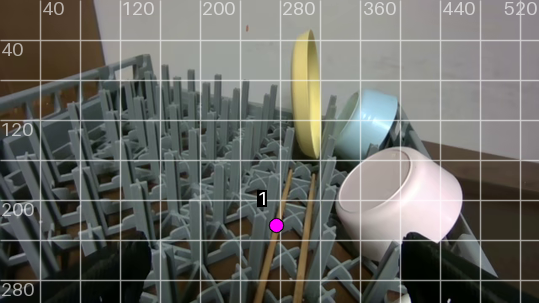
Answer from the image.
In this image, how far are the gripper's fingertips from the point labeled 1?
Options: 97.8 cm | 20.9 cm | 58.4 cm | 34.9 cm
20.9 cm
